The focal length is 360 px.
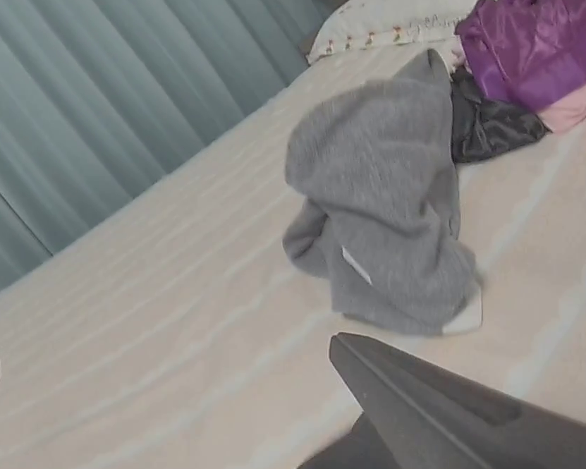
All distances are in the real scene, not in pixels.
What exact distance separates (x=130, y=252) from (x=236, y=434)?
0.514 metres

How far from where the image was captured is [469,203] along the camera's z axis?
0.330m

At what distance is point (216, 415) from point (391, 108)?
0.290 meters

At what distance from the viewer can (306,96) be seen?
2.862 ft

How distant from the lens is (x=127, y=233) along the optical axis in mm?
788

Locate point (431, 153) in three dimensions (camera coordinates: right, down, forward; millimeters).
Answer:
(120, -64, 317)

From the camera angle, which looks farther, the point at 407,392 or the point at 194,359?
the point at 194,359

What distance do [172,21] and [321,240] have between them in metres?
1.195

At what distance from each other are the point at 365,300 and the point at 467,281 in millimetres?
68

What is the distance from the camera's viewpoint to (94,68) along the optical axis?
1095mm

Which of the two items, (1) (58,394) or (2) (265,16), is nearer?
(1) (58,394)

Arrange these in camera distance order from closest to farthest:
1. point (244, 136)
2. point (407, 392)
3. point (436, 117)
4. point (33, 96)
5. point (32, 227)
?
point (407, 392) → point (436, 117) → point (244, 136) → point (33, 96) → point (32, 227)

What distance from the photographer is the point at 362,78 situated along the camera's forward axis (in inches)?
29.19

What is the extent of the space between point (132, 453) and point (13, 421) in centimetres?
24.3

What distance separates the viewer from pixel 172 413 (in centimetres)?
29.8

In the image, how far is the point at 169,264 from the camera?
542 millimetres

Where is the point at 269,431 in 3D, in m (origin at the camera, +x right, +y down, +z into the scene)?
(-0.009, 0.137, 0.251)

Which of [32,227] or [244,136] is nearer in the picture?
[244,136]

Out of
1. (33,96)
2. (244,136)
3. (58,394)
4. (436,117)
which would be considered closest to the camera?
(436,117)

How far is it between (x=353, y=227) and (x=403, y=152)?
74 millimetres

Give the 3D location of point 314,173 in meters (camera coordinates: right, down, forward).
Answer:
(0.019, -0.051, 0.318)

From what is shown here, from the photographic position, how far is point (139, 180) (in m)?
1.309

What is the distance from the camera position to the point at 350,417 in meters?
0.235
